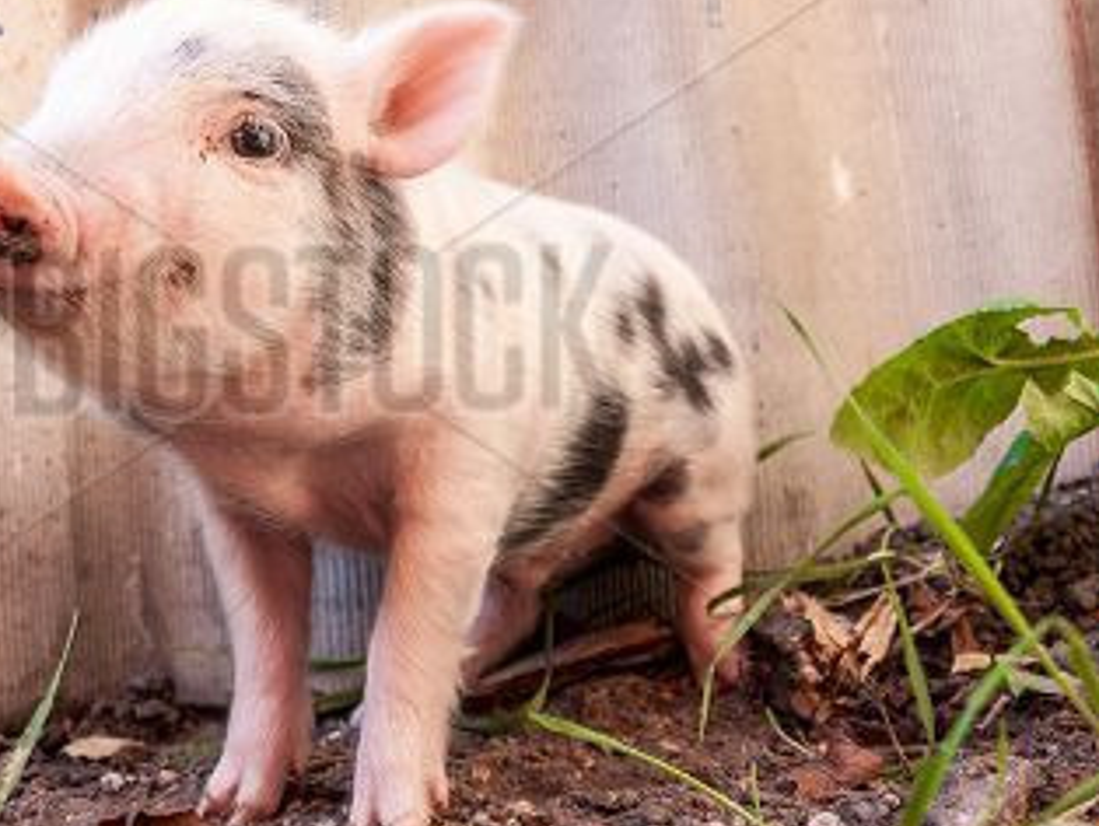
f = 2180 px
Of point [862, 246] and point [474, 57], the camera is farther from point [862, 246].
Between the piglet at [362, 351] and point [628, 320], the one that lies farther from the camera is point [628, 320].
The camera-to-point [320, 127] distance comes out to 651 mm.
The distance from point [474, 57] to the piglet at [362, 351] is 100 mm.
